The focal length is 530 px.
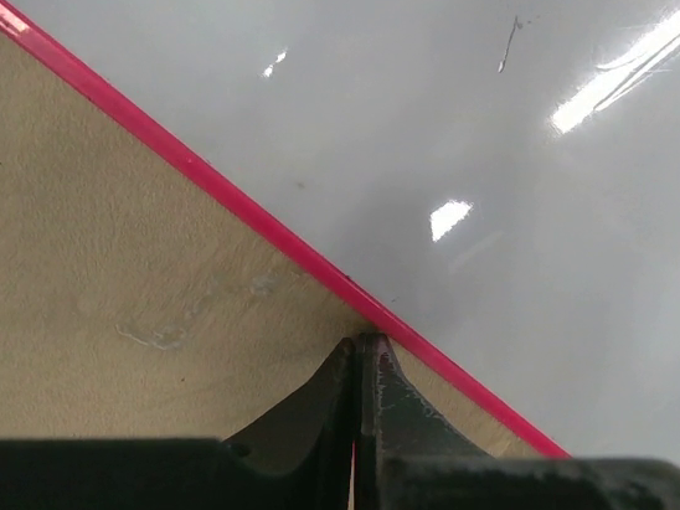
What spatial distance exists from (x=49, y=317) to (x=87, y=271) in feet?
0.06

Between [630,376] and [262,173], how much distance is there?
0.12 metres

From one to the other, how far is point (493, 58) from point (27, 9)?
0.10 m

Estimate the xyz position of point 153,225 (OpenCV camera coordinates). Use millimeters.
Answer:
(-44, -7, 132)

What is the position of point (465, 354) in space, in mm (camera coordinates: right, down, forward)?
(35, 28, 147)

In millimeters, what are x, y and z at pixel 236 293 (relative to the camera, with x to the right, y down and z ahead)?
(-26, 10, 140)

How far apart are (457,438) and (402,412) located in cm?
1.3

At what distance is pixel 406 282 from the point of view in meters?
0.14

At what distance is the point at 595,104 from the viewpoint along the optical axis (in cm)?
11.5

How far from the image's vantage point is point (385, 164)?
0.405ft

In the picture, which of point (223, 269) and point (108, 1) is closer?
point (108, 1)

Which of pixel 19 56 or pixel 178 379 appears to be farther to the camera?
pixel 178 379

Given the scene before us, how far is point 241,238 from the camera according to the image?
13.3 centimetres

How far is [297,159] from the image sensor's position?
123mm

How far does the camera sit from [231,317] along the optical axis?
0.472 ft

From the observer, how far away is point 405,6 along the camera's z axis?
4.24 inches

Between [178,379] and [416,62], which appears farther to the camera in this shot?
[178,379]

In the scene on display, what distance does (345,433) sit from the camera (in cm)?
9.9

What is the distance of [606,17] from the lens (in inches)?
4.18
